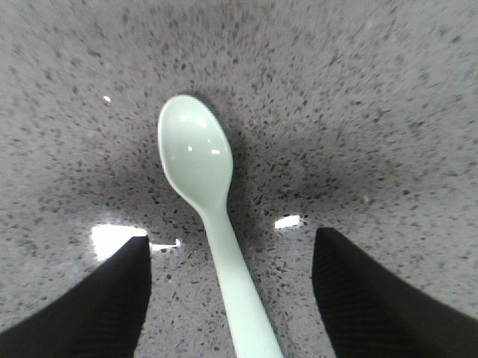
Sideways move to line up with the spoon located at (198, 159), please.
1.4 cm to the left, roughly.
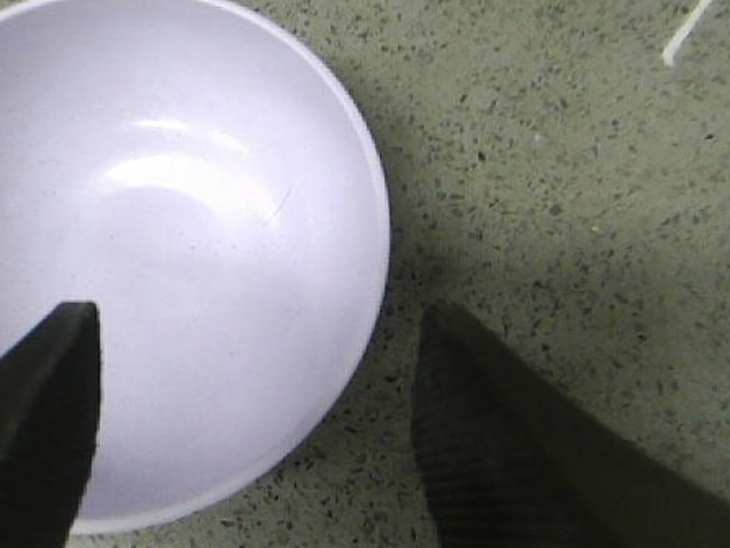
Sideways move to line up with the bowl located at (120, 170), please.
4.2 cm to the left, roughly.
